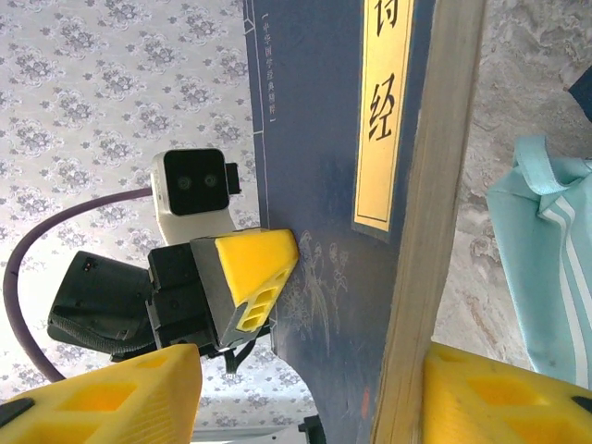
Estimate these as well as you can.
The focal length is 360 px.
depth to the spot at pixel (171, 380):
7.4 centimetres
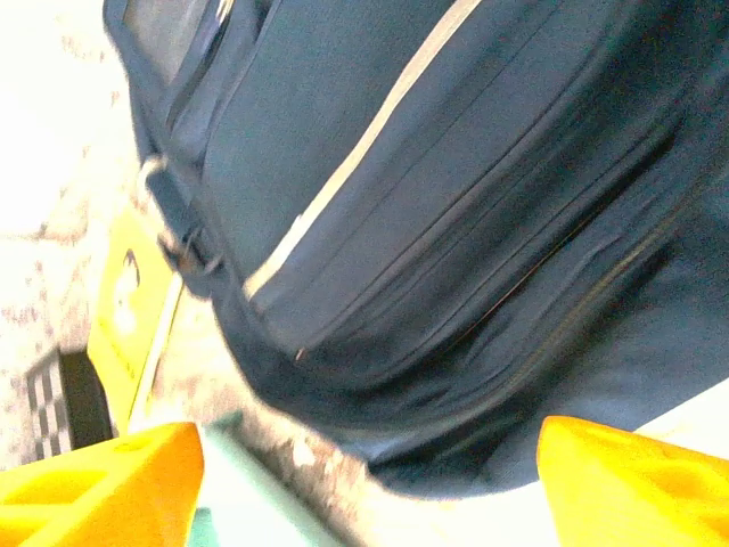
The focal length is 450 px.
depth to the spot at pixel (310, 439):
30.6 centimetres
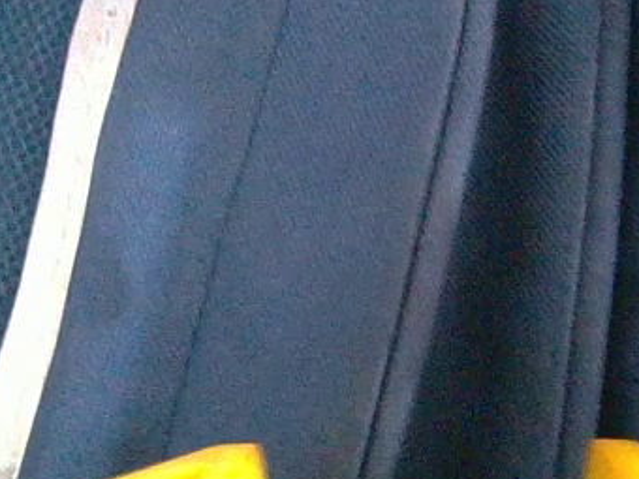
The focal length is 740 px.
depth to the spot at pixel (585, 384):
10.8 centimetres
